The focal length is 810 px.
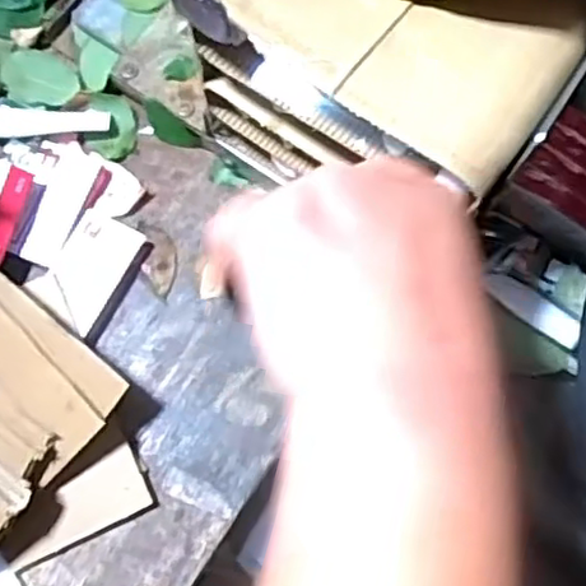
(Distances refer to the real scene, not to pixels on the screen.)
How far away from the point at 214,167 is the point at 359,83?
0.177m

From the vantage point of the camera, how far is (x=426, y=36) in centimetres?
34.7

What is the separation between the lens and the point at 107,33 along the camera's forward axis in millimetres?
497

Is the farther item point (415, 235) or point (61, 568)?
point (61, 568)

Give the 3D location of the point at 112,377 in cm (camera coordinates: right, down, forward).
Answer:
(-9.0, 4.2, 41.5)

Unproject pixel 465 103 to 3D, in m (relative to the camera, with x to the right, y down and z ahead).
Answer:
(0.073, -0.080, 0.339)

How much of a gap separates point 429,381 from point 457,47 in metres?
0.195

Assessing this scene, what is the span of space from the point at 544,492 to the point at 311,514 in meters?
0.264

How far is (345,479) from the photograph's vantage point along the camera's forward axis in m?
0.187

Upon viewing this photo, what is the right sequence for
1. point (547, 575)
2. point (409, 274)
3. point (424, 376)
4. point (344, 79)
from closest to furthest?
point (424, 376) < point (409, 274) < point (344, 79) < point (547, 575)

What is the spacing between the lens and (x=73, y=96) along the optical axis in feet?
1.644

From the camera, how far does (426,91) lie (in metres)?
0.341

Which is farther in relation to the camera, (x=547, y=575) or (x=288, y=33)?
(x=547, y=575)

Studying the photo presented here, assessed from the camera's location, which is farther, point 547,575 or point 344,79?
point 547,575

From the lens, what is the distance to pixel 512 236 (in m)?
0.479

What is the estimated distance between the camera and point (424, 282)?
231 mm

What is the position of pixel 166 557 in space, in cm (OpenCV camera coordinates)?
(-6.6, 13.8, 43.6)

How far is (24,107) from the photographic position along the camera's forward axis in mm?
495

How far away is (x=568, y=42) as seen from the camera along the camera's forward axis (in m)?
0.342

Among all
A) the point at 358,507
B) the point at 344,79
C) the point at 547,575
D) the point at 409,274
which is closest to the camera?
the point at 358,507

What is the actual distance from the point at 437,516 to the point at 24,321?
0.300m

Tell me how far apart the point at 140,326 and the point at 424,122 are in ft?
0.709

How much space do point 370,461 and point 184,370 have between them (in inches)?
11.29
